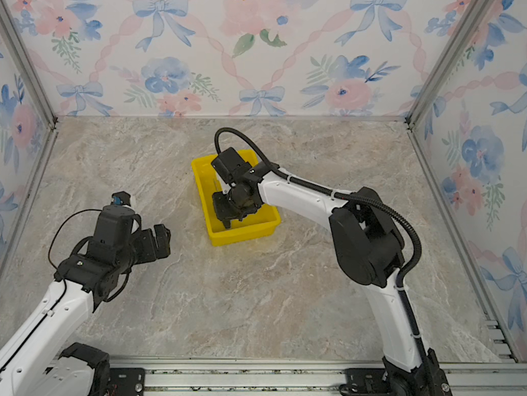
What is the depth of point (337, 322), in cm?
84.0
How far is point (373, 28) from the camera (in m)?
1.015
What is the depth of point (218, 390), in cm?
76.9
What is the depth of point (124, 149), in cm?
114.8
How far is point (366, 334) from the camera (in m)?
0.824
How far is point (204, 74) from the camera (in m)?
1.140
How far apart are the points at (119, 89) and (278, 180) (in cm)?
67.6
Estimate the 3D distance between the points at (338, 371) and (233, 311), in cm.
24.6
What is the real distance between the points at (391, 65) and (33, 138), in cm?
109.9
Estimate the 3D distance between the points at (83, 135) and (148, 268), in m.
0.500
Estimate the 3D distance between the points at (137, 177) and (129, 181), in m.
0.025
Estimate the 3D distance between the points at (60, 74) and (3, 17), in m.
0.220
